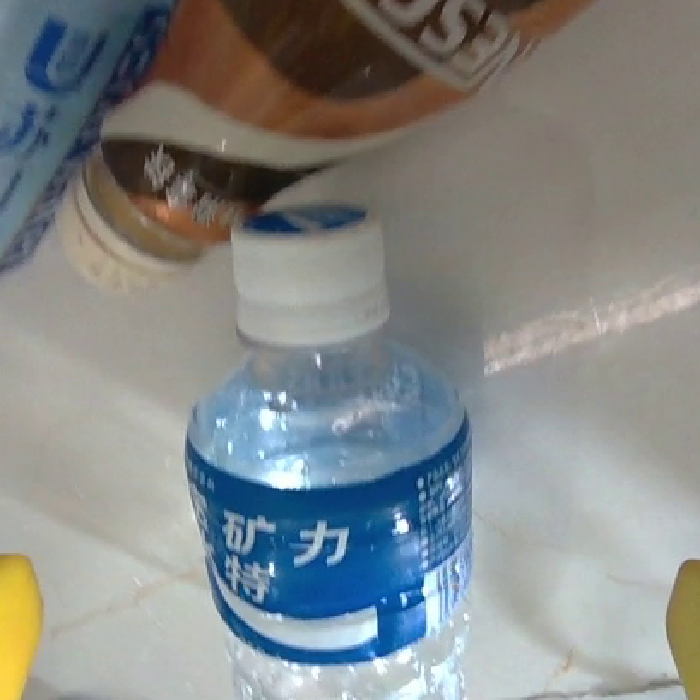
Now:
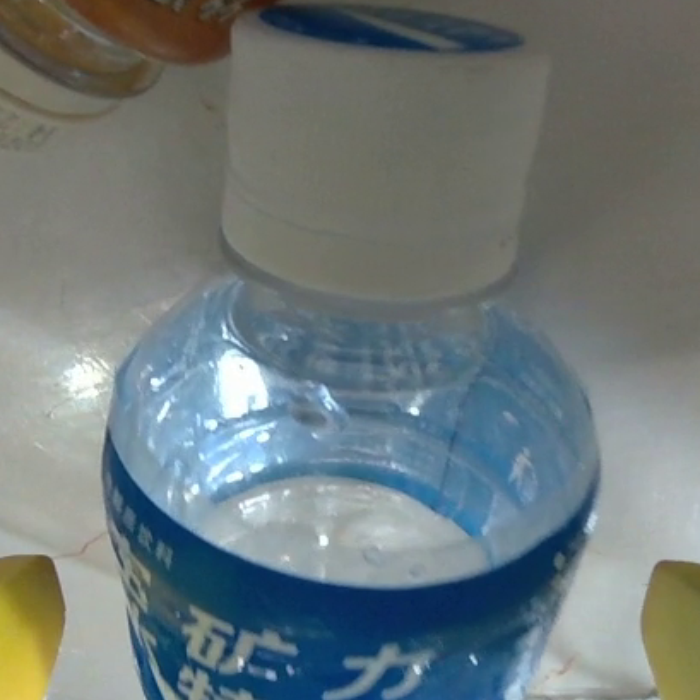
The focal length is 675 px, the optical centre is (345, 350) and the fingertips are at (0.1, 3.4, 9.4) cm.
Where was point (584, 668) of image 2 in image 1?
[582, 661]
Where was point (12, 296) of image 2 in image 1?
[139, 385]
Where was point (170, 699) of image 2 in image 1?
[224, 590]
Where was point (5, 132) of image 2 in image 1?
[136, 287]
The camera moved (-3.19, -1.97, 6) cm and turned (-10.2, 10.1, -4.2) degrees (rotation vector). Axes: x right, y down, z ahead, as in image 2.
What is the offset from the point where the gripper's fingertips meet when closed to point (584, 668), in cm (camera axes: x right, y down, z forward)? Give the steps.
Match in image 1: (582, 661)
Lens distortion: small
With the camera's turn undone = (582, 661) rotated by (10.2, -10.1, 4.2) degrees = (428, 526)
Disparity in x = 428 - 584 = -156 px
Pixels from centre = 428 - 345 = 83 px
Depth = (focal length * move right - pixels from centre * move ahead) / disparity = (675 * (-3.19) - 83 * 6) / (-156) = (-2153.25 - 498) / (-156) = -2651.25 / (-156) = 17.0 cm
Right of the camera = (x - centre x) * depth / focal length = (584 - 345) * 17.0 / 675 = 6.0 cm
Down from the camera = (y - centre y) * depth / focal length = (668 - 350) * 17.0 / 675 = 8.0 cm
From the fingertips = (right, down, depth) - fingertips = (6.0, 8.0, 17.0) - (0.1, 3.4, 9.4) = (5.9, 4.6, 7.6) cm
Between the fingers? no
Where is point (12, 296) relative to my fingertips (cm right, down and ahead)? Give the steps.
Match in image 1: (139, 385)
Lens distortion: small
With the camera's turn undone = (139, 385) rotated by (10.2, -10.1, 4.2) degrees = (0, 241)
Disparity in y = 241 - 296 = -55 px
Pixels from centre = 241 - 350 = -109 px
Depth = (focal length * move down - pixels from centre * move ahead) / disparity = (675 * (-1.97) - (-109) * 6) / (-55) = (-1329.75 - (-654)) / (-55) = -675.75 / (-55) = 12.3 cm
Right of the camera = (x - centre x) * depth / focal length = (12 - 345) * 12.3 / 675 = -6.1 cm
Down from the camera = (y - centre y) * depth / focal length = (296 - 350) * 12.3 / 675 = -1.0 cm
From the fingertips = (right, down, depth) - fingertips = (-6.1, -1.0, 12.3) - (0.1, 3.4, 9.4) = (-6.2, -4.4, 2.9) cm
Between the fingers? no
